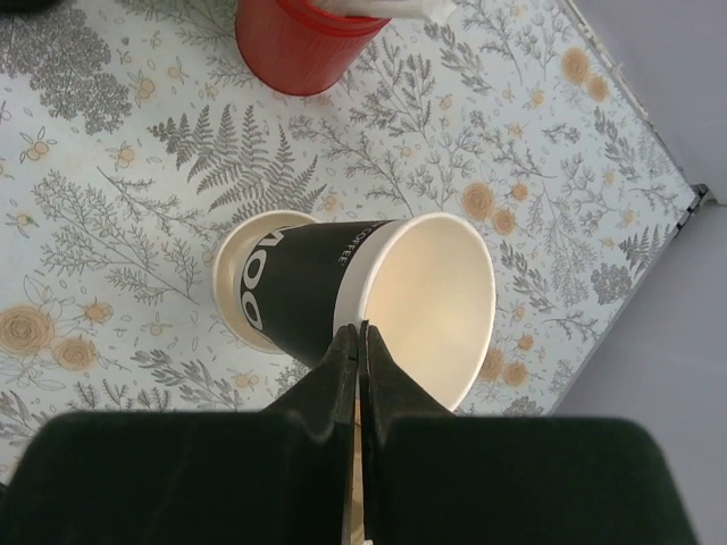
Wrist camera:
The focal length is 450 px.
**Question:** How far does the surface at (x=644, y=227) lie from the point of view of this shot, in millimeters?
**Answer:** 563 mm

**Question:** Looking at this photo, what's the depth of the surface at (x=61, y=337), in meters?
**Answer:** 0.363 m

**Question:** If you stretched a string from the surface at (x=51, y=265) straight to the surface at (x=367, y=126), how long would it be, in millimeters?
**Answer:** 300 mm

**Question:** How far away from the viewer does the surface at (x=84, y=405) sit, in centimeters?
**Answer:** 37.3 cm

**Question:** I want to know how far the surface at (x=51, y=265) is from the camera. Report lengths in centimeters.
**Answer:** 35.7 cm

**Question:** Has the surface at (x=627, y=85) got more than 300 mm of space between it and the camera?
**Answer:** Yes

